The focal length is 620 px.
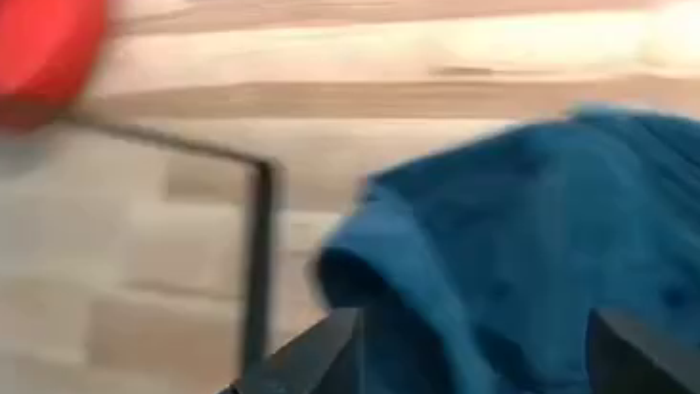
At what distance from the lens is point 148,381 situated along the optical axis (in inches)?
12.90

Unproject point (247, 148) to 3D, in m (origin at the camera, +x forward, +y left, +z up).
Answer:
(0.315, 0.049, 0.024)

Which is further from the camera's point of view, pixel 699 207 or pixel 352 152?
pixel 352 152

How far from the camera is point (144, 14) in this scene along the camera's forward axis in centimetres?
35.2

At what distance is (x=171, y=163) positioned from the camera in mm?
336

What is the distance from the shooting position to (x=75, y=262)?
359 mm

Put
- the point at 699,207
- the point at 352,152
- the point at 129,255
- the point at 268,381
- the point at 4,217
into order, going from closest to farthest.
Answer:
the point at 268,381, the point at 699,207, the point at 352,152, the point at 129,255, the point at 4,217

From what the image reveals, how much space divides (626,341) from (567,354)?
15.7 centimetres

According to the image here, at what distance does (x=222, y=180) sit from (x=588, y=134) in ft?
0.583

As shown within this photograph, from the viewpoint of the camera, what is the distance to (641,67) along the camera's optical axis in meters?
0.233

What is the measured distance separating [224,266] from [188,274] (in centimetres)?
2.2

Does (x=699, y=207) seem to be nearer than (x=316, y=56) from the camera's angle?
Yes

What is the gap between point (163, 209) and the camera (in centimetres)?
33.4

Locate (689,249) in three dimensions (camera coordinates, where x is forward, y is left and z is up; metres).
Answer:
(0.215, -0.125, -0.019)

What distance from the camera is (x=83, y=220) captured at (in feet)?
1.179

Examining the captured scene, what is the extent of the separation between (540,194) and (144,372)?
22.1 centimetres

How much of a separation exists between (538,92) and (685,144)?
6.1cm

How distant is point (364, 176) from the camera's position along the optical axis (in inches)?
11.19

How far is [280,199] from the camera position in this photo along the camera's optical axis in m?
0.303

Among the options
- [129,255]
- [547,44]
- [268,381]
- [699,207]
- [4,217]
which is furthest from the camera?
[4,217]

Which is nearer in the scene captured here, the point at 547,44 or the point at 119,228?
the point at 547,44

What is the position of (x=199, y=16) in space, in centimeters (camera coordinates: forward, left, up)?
(33.5, 7.6, 9.3)

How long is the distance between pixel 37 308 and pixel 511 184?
28.0 cm
